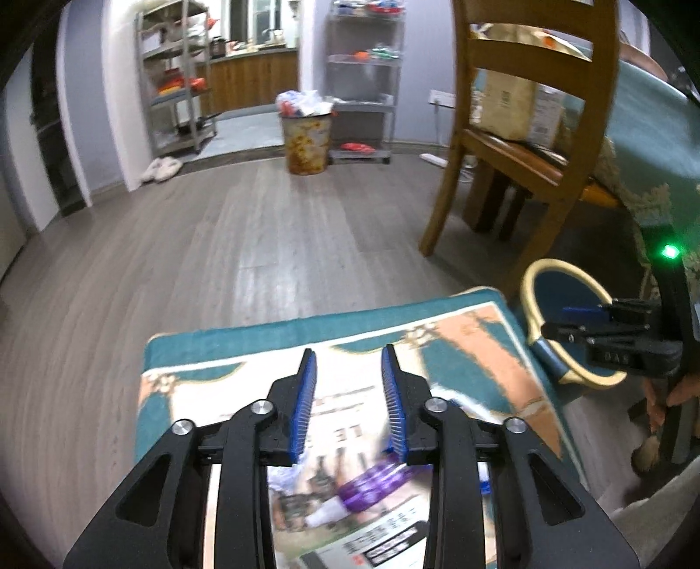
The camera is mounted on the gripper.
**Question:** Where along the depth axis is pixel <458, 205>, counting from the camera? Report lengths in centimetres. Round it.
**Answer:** 105 cm or so.

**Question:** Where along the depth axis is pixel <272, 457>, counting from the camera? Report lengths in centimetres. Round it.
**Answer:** 7 cm or so.

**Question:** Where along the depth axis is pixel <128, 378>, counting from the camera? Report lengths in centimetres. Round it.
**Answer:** 45 cm or so.

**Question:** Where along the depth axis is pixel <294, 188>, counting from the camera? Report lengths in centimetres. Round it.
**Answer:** 107 cm or so.

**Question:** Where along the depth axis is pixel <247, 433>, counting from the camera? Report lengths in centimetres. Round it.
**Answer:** 7 cm or so.

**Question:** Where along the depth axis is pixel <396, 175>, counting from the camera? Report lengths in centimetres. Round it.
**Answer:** 121 cm or so.

